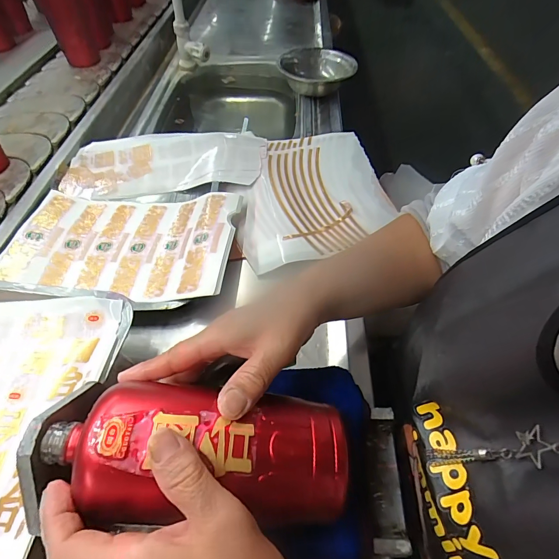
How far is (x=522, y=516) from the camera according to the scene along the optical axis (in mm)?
176

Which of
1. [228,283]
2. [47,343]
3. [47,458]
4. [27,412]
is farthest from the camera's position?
[228,283]

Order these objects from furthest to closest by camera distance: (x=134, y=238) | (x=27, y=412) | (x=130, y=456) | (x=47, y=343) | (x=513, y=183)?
(x=134, y=238), (x=47, y=343), (x=27, y=412), (x=513, y=183), (x=130, y=456)

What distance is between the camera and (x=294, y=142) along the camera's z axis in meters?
0.61

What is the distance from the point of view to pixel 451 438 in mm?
231

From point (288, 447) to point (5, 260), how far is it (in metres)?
0.45

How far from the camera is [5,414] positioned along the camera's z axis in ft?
0.99

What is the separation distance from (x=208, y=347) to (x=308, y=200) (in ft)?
1.11

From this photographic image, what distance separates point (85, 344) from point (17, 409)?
75mm

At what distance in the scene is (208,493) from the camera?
17.3 centimetres

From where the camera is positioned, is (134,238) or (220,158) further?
(220,158)

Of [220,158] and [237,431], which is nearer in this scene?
[237,431]

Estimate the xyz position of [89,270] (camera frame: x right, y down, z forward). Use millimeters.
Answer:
(-253, -13, 455)

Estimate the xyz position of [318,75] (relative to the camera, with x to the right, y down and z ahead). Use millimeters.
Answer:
(87, -454, 762)

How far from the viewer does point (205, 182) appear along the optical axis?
53.9cm

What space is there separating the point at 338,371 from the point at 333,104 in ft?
1.90

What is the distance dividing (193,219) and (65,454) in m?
0.33

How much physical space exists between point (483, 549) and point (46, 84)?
1.09m

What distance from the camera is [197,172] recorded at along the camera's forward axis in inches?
22.06

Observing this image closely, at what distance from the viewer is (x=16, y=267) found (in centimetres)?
44.4

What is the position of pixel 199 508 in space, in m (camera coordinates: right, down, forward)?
(-0.039, 0.112, 0.167)

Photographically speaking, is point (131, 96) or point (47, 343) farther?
point (131, 96)

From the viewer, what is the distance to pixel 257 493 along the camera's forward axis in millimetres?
203
